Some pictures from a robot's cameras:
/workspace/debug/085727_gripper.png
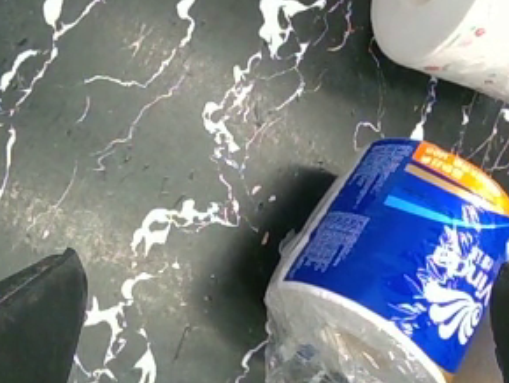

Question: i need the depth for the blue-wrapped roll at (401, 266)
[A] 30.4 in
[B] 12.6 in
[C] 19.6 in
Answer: [B]

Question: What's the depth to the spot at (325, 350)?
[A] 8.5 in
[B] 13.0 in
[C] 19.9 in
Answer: [B]

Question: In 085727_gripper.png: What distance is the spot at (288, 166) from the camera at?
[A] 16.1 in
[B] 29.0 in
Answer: [A]

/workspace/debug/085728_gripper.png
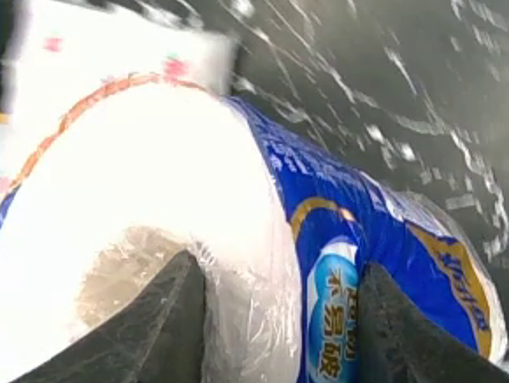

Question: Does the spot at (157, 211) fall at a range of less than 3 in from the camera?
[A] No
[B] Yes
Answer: [A]

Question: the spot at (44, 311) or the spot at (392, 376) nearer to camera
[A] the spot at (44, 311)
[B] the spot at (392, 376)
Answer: [B]

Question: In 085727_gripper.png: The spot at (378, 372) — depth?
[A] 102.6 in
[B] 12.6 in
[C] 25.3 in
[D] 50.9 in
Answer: [B]

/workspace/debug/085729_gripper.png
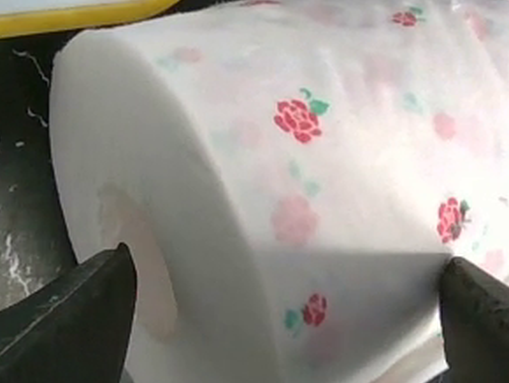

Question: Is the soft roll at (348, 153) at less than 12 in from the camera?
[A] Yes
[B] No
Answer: [A]

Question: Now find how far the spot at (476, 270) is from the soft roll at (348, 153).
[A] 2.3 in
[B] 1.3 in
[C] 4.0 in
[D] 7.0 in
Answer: [B]

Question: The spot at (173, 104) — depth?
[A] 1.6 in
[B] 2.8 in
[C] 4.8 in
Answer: [C]

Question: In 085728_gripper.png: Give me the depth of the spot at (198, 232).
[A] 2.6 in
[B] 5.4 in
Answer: [B]

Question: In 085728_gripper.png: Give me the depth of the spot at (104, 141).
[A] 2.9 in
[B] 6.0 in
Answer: [B]

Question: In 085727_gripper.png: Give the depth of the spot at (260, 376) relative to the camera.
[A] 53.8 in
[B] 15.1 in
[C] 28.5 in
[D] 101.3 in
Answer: [B]

